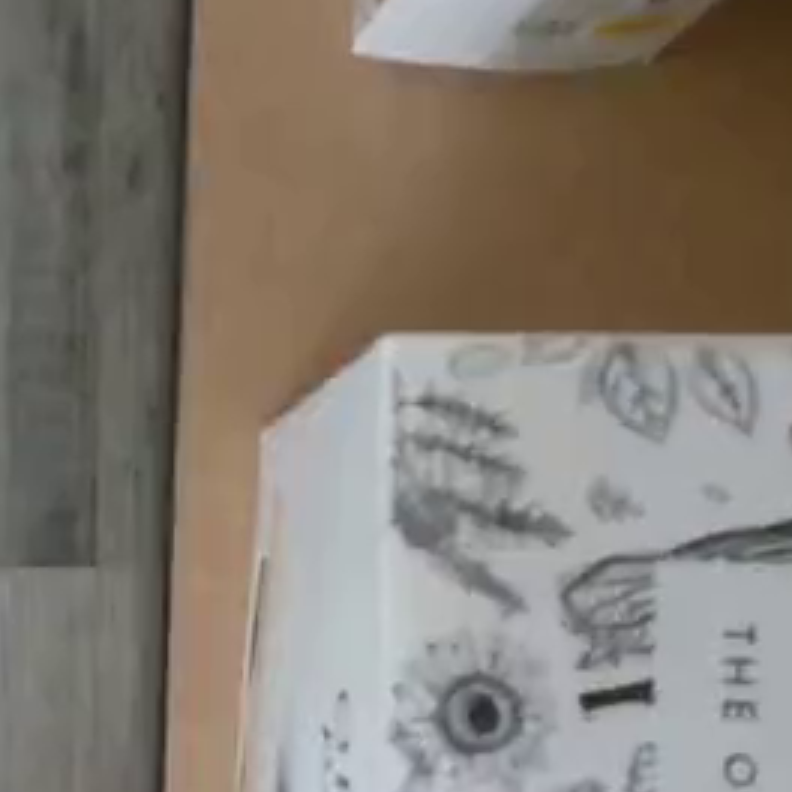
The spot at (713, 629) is 18.6 cm above the work surface.
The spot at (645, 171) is 0.0 cm above the work surface.
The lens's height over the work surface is 35.0 cm.
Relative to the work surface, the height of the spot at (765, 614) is 18.7 cm.
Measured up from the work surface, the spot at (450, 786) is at 18.4 cm.
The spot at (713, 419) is 18.5 cm above the work surface.
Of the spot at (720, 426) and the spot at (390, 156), the spot at (390, 156) is lower.
